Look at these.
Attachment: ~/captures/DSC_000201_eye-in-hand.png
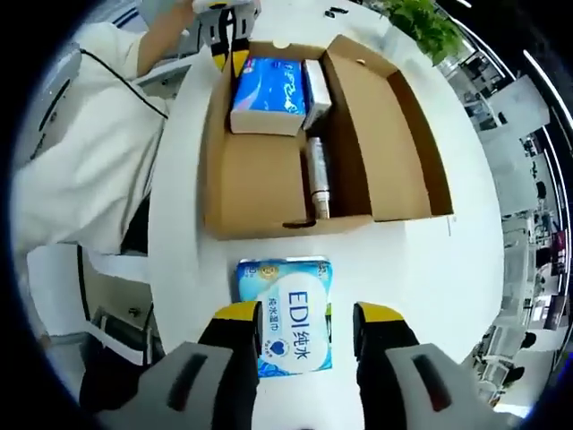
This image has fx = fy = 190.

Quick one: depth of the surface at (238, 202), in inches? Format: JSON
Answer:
{"result_in": 9.0}
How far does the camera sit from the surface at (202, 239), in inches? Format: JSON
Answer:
{"result_in": 8.5}
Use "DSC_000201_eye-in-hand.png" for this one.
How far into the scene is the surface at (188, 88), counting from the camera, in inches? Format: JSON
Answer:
{"result_in": 9.7}
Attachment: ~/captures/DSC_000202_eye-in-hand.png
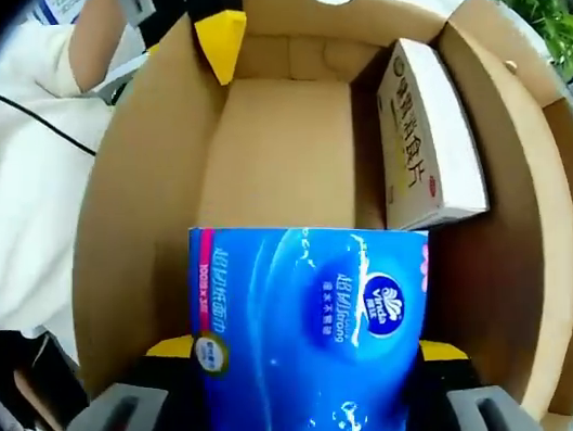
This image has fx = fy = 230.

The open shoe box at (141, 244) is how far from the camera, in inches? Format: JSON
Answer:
{"result_in": 3.3}
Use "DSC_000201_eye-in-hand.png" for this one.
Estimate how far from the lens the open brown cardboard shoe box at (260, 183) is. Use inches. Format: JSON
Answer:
{"result_in": 9.5}
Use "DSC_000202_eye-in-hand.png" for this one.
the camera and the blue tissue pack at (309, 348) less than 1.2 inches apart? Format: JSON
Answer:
{"result": false}
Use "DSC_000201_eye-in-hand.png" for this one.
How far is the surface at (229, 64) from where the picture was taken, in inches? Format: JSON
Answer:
{"result_in": 7.4}
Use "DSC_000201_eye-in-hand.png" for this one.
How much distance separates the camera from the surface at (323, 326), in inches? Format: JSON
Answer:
{"result_in": 6.2}
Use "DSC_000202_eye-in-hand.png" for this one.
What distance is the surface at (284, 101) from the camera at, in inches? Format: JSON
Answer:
{"result_in": 6.3}
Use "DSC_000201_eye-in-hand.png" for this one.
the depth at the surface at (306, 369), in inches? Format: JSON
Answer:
{"result_in": 5.8}
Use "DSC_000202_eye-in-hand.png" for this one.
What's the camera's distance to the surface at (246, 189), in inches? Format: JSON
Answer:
{"result_in": 5.6}
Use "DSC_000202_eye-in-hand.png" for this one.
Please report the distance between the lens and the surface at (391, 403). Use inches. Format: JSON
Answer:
{"result_in": 2.4}
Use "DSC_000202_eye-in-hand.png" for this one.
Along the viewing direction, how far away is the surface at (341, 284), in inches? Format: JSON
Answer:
{"result_in": 2.8}
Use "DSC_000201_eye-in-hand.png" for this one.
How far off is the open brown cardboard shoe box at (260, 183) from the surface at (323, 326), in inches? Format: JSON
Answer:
{"result_in": 7.3}
